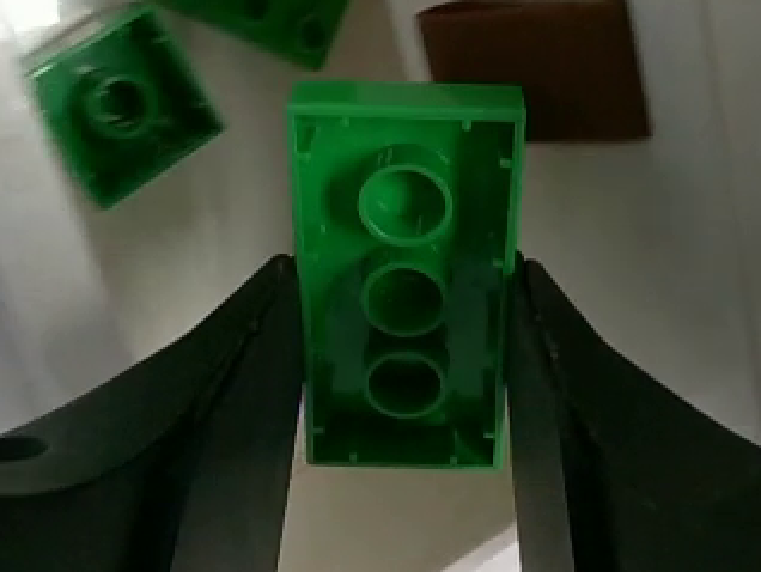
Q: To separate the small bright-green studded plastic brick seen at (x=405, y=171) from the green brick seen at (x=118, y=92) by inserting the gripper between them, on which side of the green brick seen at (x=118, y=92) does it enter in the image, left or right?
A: right
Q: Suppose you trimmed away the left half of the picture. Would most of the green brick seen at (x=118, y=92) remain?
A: no
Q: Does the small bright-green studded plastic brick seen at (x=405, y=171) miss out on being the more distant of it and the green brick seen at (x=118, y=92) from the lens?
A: yes
